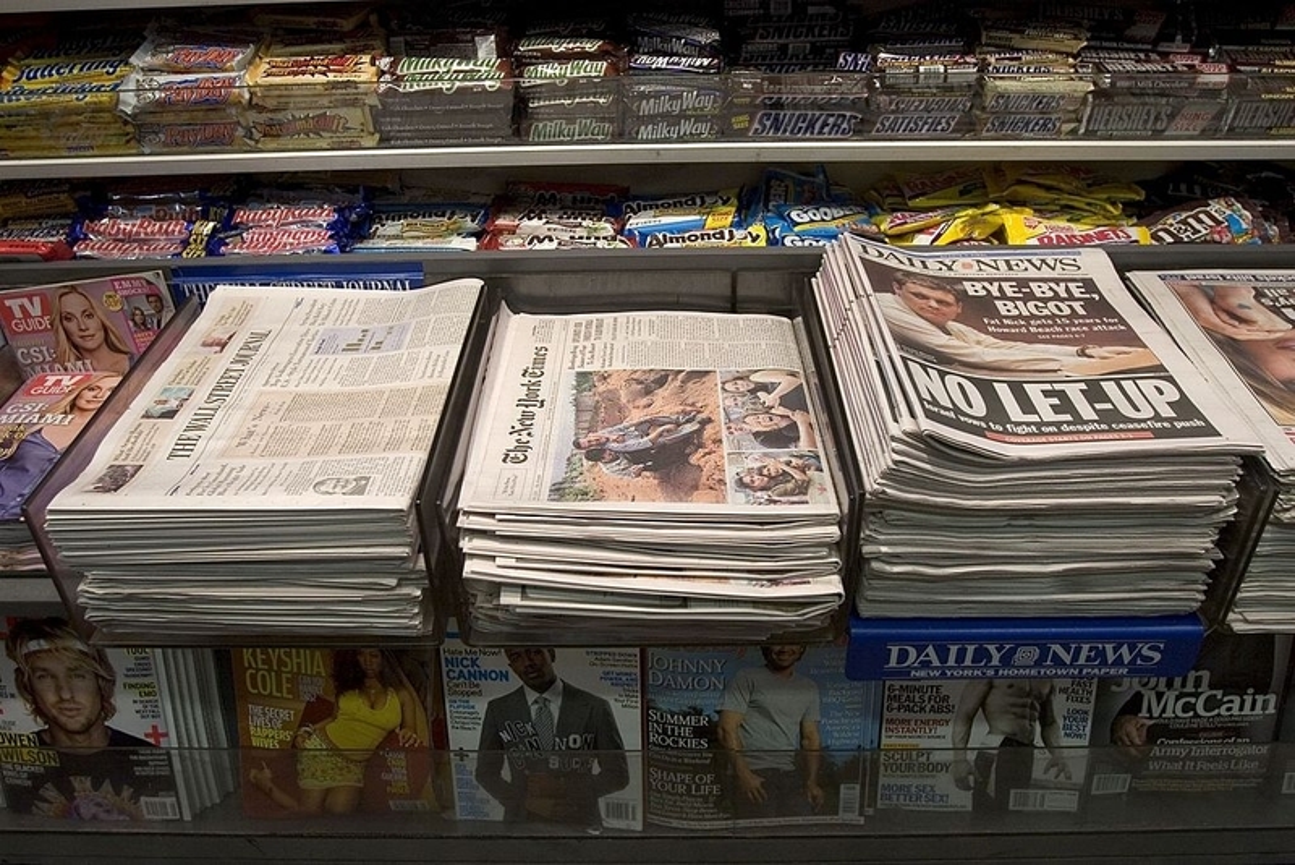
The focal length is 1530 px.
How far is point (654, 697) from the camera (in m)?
1.483
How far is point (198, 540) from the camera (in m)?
1.291
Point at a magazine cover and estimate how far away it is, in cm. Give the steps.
Position in the image: (753, 736)
Opposite edges: (646, 734), (866, 739)
Size in pixels = sqrt((866 - 646)^2 + (739 - 734)^2) = 220 px
Physical size ≈ 21.0 cm
Distance from the camera = focal length * physical size / size in pixels = 1530 * 21.0 / 220 = 146.0 cm
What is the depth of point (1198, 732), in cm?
149.0
